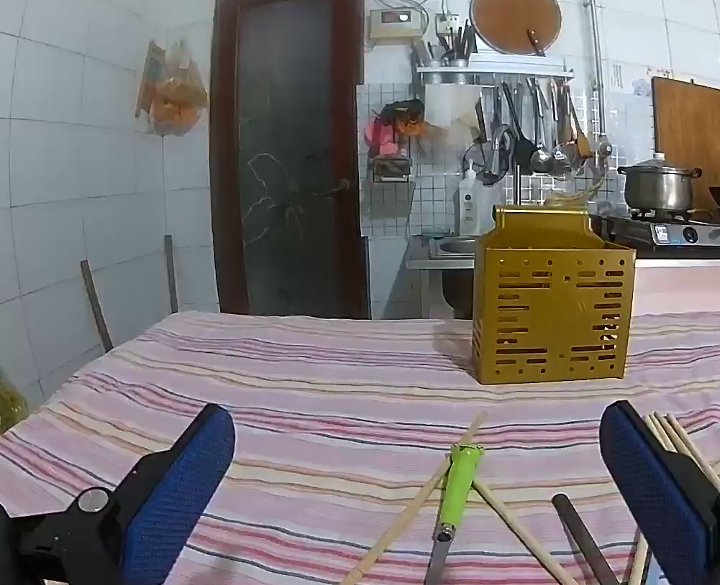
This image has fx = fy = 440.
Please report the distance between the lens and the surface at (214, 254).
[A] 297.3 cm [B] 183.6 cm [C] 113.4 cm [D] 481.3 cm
B
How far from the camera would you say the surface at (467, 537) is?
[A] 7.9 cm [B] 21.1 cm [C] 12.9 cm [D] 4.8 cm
B
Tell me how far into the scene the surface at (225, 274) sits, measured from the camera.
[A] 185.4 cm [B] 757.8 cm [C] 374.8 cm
A
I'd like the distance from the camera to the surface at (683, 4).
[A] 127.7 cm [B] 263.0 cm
A
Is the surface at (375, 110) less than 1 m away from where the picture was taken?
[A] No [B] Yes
A
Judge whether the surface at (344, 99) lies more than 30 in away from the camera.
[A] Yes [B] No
A
